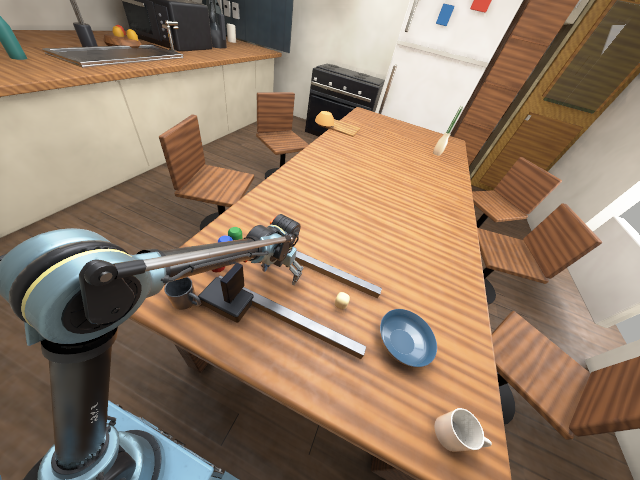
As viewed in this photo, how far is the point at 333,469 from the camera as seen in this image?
1165mm

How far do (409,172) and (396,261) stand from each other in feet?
3.279

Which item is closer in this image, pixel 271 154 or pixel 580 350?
pixel 580 350

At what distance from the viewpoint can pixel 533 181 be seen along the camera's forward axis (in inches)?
87.62

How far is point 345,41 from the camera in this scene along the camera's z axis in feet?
11.516

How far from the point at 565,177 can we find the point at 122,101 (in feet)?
15.479

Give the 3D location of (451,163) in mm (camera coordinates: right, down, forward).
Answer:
(1170, -680, 2131)

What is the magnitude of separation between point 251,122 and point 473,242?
12.167ft

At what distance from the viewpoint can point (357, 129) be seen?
2.268m

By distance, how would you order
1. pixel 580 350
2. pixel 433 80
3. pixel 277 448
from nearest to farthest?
pixel 277 448 → pixel 580 350 → pixel 433 80

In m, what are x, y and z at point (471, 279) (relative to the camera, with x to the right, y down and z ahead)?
(0.727, 0.190, 1.150)

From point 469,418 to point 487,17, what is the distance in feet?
11.578

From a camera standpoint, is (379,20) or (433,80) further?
(379,20)

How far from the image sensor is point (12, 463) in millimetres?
1007

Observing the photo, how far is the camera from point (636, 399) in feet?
2.937

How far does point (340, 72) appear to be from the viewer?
3.398 meters

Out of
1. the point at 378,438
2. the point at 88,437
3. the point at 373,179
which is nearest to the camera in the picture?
the point at 88,437

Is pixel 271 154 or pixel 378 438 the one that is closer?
pixel 378 438

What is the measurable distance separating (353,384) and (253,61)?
407.7 centimetres

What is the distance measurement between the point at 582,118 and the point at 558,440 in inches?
132.53

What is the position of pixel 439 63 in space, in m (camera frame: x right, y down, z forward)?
(1.393, -2.057, 2.792)

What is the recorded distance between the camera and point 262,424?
1.238 m

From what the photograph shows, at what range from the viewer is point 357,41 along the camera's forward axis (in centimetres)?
345.7
